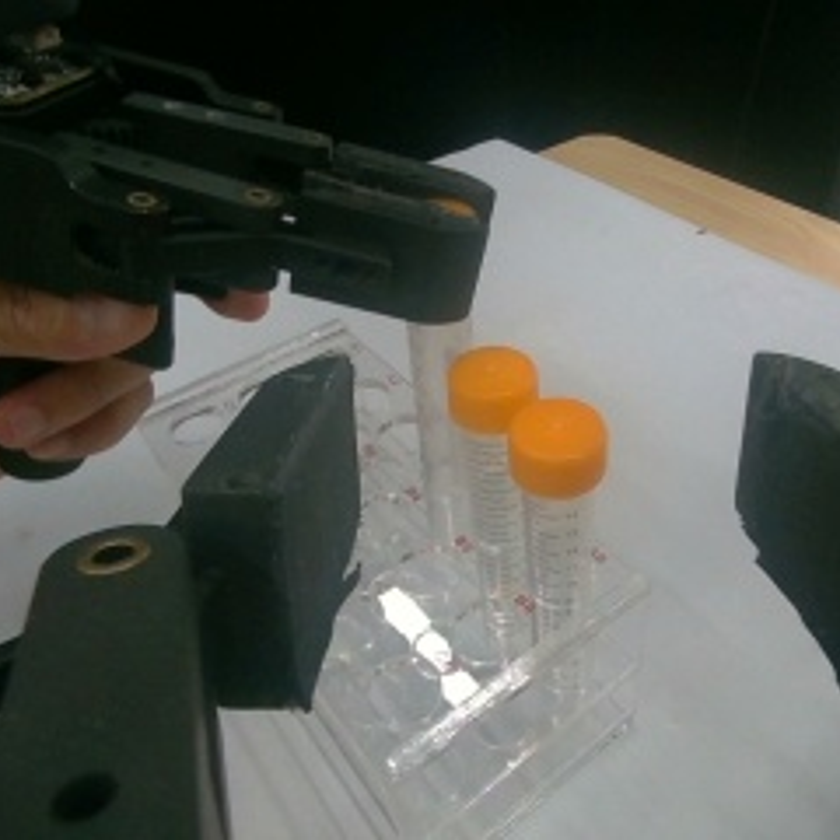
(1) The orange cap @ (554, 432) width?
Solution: 0.8 inches
